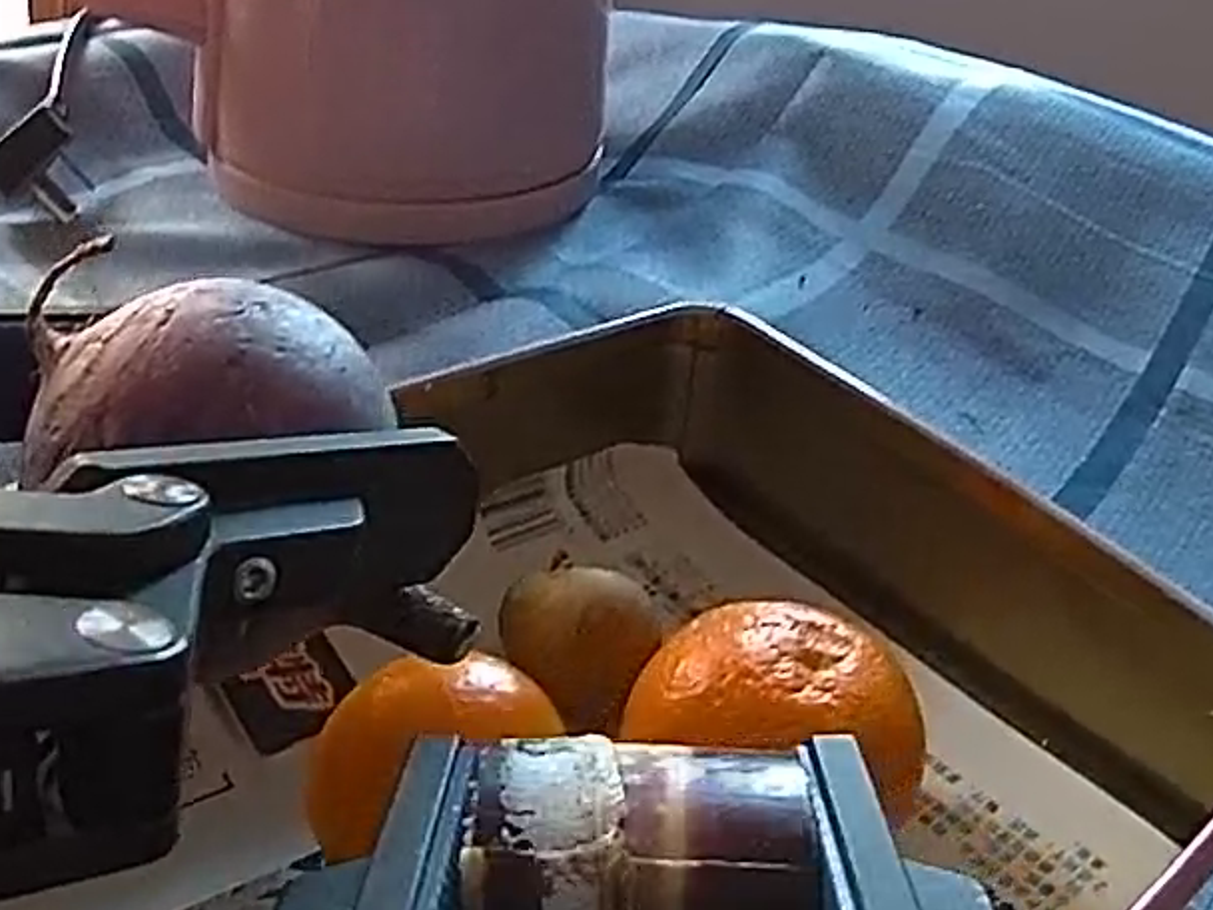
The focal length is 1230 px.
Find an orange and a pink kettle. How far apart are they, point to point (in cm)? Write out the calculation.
Orange: pixel (759, 677), depth ≈ 17.6 cm
Pink kettle: pixel (392, 10), depth ≈ 34.3 cm
Offset across the image ≈ 18.6 cm
Depth offset = 34.3 - 17.6 = 16.7 cm
Distance = √(offset across the image² + depth offset²) = √(18.6² + 16.7²) = 25.0 cm
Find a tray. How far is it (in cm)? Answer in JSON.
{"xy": [1068, 641], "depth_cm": 20.6}
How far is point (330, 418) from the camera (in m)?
0.141
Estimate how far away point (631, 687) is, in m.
0.204
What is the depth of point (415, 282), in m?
0.342
